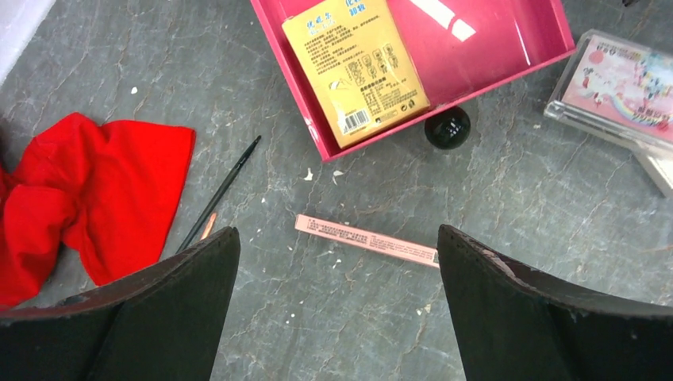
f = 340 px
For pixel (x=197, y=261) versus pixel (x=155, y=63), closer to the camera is pixel (x=197, y=261).
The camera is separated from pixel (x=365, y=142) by 218 mm.
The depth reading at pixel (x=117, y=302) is 72 mm.
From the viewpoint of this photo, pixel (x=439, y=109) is 210 mm away.
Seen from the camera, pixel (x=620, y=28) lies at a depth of 254 mm.
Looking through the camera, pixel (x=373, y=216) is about 280 mm away.
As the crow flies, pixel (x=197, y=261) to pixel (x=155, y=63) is 307 mm.
